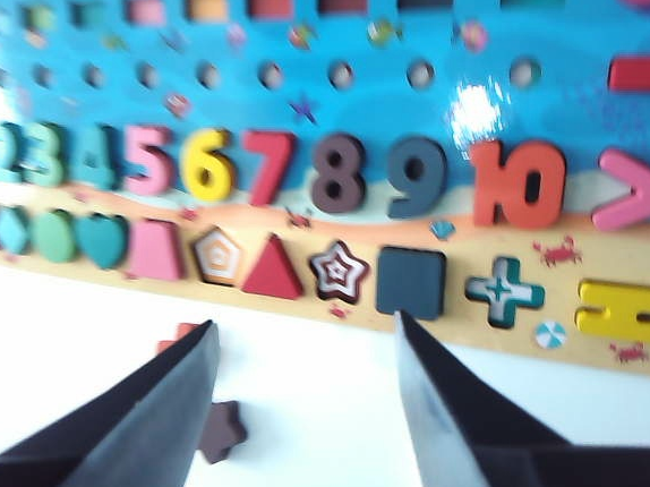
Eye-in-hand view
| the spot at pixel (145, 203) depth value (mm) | 306 |
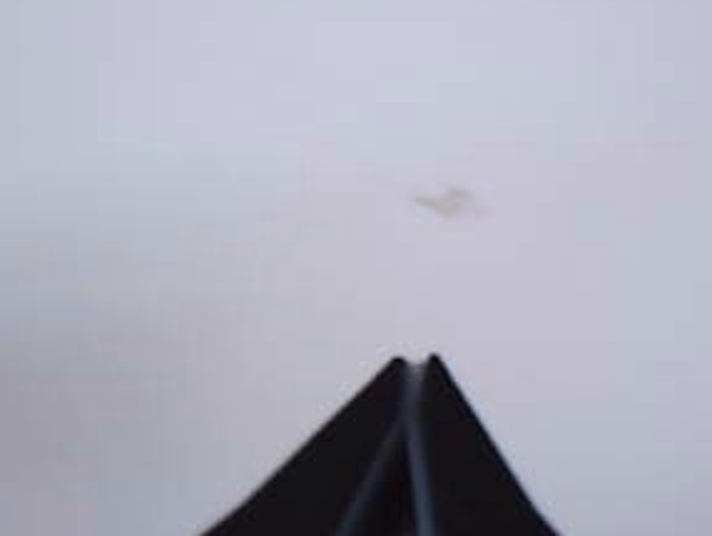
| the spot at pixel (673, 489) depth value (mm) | 274 |
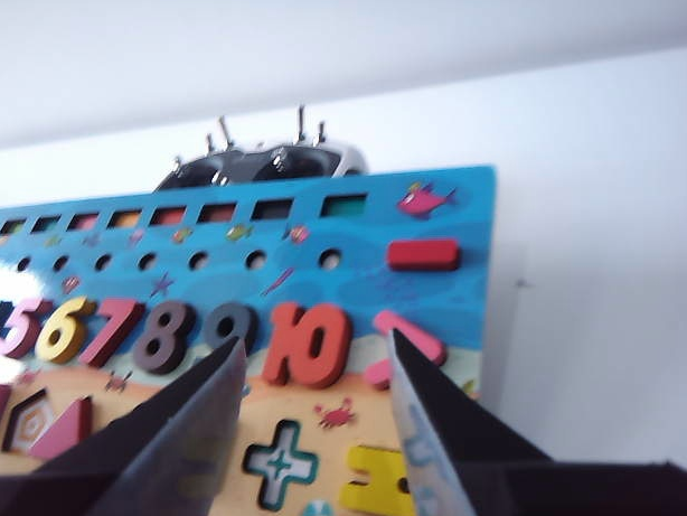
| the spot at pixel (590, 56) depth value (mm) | 495 |
